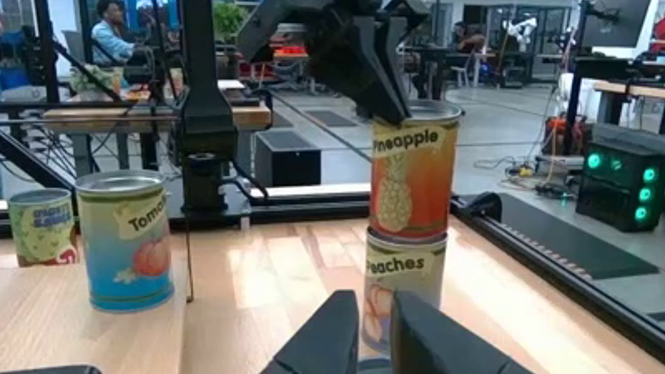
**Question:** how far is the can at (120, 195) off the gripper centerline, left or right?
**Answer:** 165 millimetres to the left, roughly.

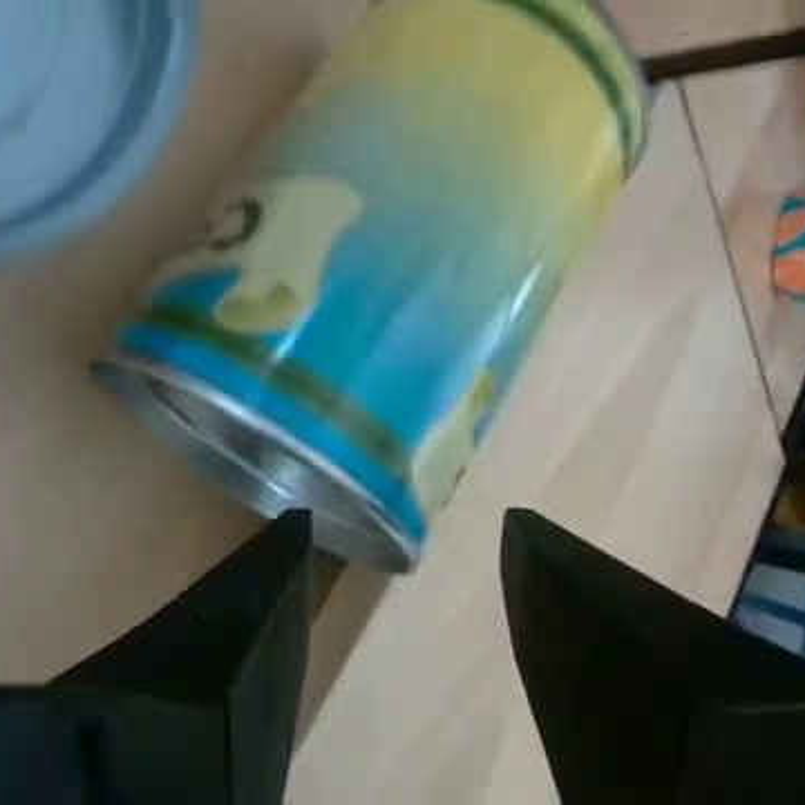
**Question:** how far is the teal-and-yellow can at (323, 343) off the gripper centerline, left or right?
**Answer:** 12 millimetres to the left, roughly.

